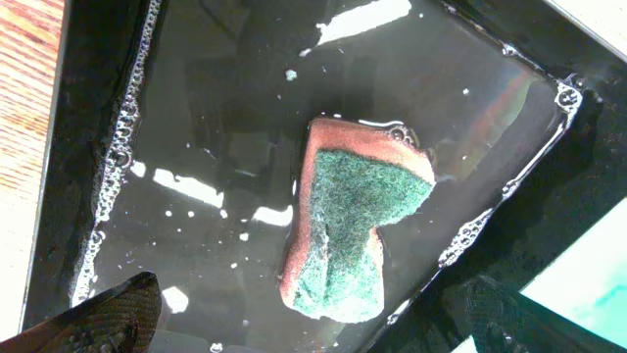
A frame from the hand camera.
What move in the gripper's own frame would carry the fingertips to the black tray located at [425, 73]? (Unit: cm) right by 4.4 / up by 5.4 / forward by 5.8
Is the sponge located at [366, 176] beyond where the jaws end up after a 8 cm advance along their pointing direction? (yes/no) No
Please state the horizontal and vertical adjustment that aligns the gripper's axis with the sponge located at [366, 176]. (Unit: cm) right by 2.0 / up by 2.0
